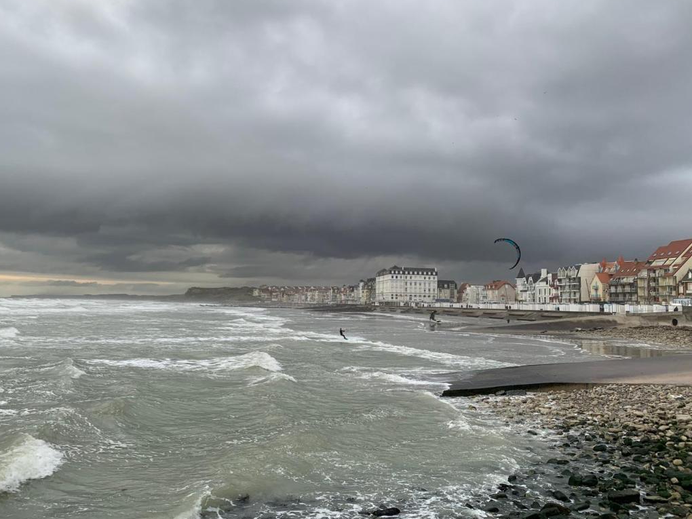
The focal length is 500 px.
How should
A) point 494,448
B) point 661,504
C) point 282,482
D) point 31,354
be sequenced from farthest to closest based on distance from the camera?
point 31,354, point 494,448, point 282,482, point 661,504

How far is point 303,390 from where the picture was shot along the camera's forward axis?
16468 millimetres

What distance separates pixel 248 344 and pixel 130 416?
1947 cm

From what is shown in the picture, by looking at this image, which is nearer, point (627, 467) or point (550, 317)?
point (627, 467)

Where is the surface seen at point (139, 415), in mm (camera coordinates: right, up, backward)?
(-5357, -4050, -12765)

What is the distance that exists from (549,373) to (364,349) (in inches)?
539

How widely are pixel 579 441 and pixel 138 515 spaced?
8.40m

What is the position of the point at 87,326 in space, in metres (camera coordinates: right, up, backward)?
(-24.15, -6.32, -45.78)

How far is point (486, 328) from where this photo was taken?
52.9 m

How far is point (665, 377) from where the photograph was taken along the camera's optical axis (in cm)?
1701

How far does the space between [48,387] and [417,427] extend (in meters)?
11.9

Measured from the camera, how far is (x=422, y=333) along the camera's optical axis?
4693 centimetres

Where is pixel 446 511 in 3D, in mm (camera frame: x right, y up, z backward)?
(1425, -3597, -7220)

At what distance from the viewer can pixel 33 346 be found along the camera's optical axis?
2760 centimetres

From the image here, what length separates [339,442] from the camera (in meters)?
10.7

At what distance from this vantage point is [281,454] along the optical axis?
9.71 metres

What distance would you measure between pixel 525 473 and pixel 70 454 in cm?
850

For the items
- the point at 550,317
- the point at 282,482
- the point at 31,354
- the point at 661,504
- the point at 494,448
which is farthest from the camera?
the point at 550,317

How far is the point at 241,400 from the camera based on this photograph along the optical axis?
14.8 meters

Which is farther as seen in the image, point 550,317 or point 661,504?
point 550,317

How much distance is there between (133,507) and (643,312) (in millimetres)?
63860

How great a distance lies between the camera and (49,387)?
51.9 ft
